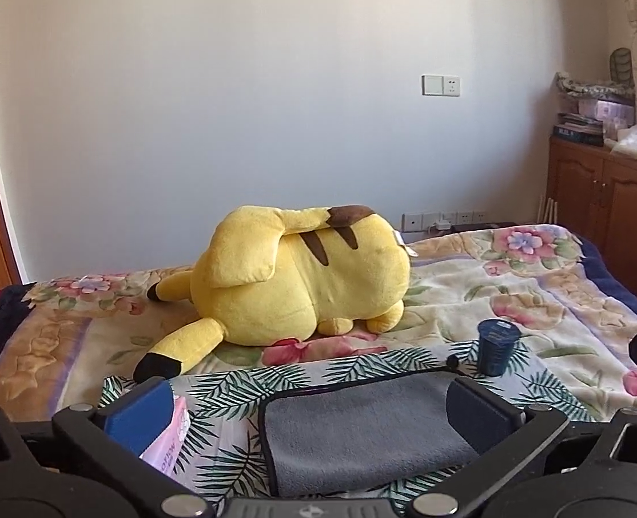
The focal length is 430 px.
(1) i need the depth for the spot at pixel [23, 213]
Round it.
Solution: 1.45m
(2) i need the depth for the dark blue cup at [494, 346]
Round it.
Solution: 0.53m
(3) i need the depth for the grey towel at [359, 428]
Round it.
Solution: 0.46m
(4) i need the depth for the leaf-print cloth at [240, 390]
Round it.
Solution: 0.55m
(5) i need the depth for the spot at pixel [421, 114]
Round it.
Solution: 1.55m
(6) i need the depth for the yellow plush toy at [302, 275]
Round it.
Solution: 0.67m
